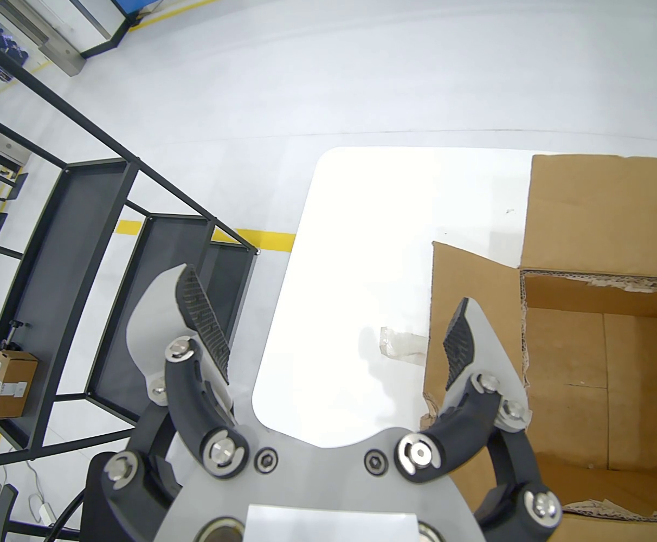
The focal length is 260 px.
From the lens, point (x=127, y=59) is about 226.7 centimetres away.
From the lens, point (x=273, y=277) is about 121.6 centimetres away.
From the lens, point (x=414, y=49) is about 144.7 centimetres away.
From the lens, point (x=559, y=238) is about 26.8 centimetres away.
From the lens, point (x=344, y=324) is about 46.6 centimetres away.
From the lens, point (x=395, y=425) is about 39.8 centimetres away.
